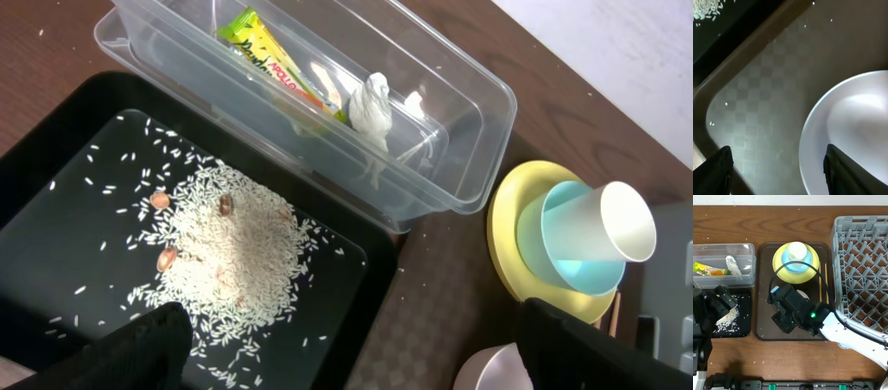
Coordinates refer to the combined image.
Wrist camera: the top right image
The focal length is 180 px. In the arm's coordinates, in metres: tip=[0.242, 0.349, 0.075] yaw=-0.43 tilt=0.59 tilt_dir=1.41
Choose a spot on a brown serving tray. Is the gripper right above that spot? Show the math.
Brown serving tray: pixel (744, 124)
Going straight down, the gripper lands at: (789, 142)
Gap right in the picture ≈ -0.048 m
Gap up in the picture ≈ 0.016 m
Picture right, in the arm's axes = (cos(yaw), sin(yaw)) = (cos(-0.43), sin(-0.43)) = (0.909, -0.417)
Picture up, in the arm's axes = (-sin(yaw), cos(yaw)) = (0.417, 0.909)
Move = gap right × picture right + gap up × picture up = -0.048 × (0.909, -0.417) + 0.016 × (0.417, 0.909) = (-0.037, 0.035) m
Goal = tip + move = (0.242, 0.349) + (-0.037, 0.035) = (0.205, 0.384) m
Length of the move = √((-0.037)² + 0.035²) = 0.051 m
Lined up (within 0.02 m)? 0.051 ≥ 0.02, so no
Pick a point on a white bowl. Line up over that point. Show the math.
White bowl: pixel (874, 135)
Going straight down, the gripper lands at: (789, 142)
Gap right in the picture ≈ 0.079 m
Gap up in the picture ≈ 0.009 m
Picture right, in the arm's axes = (cos(yaw), sin(yaw)) = (cos(-0.43), sin(-0.43)) = (0.909, -0.417)
Picture up, in the arm's axes = (-sin(yaw), cos(yaw)) = (0.417, 0.909)
Move = gap right × picture right + gap up × picture up = 0.079 × (0.909, -0.417) + 0.009 × (0.417, 0.909) = (0.076, -0.025) m
Goal = tip + move = (0.242, 0.349) + (0.076, -0.025) = (0.318, 0.324) m
Length of the move = √(0.076² + (-0.025)²) = 0.080 m
Already lined up (within 0.02 m)? 0.080 ≥ 0.02, so no
